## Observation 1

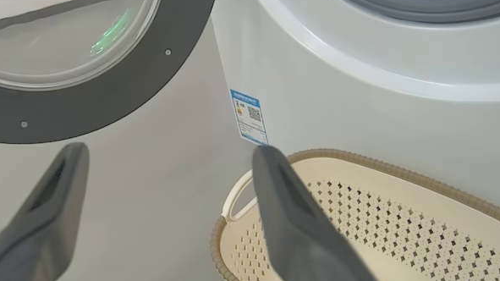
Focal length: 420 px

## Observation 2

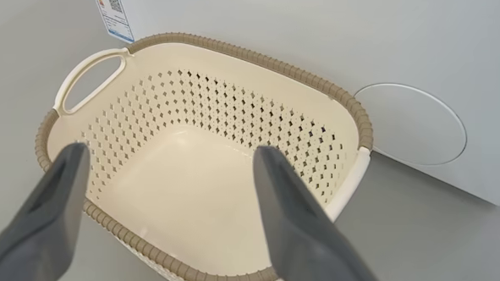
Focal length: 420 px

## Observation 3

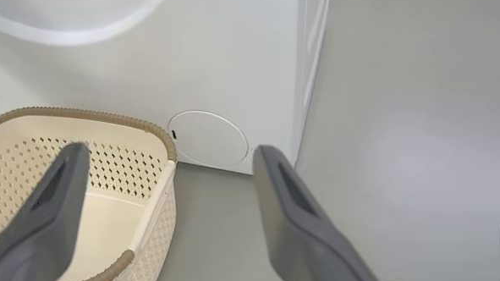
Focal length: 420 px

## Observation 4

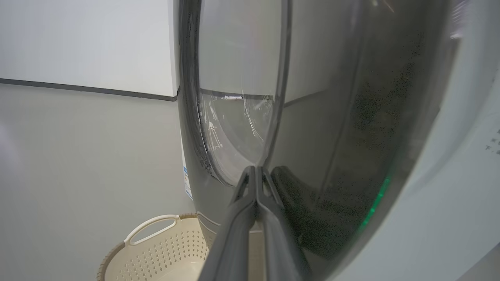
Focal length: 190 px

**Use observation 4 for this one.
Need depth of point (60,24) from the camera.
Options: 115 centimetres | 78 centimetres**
115 centimetres

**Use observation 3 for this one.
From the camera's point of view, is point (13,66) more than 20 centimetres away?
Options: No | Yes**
Yes

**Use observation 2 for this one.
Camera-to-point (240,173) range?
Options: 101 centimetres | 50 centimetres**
50 centimetres

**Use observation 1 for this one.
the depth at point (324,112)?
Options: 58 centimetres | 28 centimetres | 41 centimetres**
58 centimetres

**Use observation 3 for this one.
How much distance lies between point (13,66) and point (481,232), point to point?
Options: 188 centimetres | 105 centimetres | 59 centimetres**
59 centimetres

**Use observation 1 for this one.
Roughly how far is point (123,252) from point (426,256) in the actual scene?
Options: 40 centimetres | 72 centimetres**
40 centimetres

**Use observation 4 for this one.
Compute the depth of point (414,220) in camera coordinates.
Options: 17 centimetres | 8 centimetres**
17 centimetres

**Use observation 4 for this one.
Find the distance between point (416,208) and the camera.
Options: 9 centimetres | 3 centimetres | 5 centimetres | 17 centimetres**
17 centimetres

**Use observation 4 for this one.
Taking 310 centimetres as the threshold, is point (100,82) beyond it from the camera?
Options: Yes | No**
No

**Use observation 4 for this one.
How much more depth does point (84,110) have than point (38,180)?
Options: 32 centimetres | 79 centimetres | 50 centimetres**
50 centimetres

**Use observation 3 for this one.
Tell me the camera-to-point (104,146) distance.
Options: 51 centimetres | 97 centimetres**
51 centimetres

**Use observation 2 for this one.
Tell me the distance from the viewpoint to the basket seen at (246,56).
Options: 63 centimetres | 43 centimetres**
43 centimetres

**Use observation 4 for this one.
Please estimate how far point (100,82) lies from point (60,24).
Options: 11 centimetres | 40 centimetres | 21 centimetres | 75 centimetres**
40 centimetres

